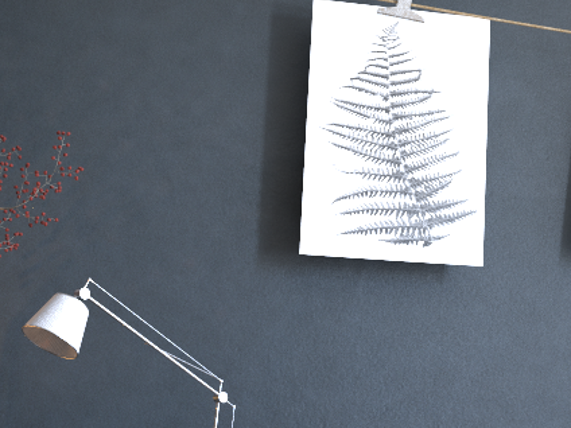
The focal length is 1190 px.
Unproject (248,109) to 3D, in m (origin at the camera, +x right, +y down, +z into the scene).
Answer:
(-0.09, -0.26, 3.07)

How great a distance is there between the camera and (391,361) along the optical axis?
9.75ft

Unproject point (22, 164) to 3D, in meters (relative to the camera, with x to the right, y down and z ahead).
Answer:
(-0.63, -0.11, 2.95)

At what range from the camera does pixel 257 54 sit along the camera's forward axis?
3.11 m

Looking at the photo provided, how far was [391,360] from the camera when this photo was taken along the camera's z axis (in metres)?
2.97

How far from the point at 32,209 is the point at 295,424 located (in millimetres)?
818

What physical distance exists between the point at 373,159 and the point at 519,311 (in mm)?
548

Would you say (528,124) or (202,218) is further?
(528,124)

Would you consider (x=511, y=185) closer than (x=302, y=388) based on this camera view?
No

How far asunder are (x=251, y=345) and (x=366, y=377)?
0.30 m

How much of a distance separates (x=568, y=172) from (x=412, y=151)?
1.53 feet

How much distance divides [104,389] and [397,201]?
0.85 metres

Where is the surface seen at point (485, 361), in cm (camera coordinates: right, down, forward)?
(51, 38, 301)

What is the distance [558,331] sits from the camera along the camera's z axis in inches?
120

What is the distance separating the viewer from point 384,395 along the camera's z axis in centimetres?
295

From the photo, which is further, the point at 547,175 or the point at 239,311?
the point at 547,175

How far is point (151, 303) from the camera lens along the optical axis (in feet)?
9.57

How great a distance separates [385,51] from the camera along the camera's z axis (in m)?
3.07

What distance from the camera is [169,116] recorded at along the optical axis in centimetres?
304

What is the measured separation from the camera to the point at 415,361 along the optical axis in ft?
9.78

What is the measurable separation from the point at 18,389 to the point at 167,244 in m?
0.50
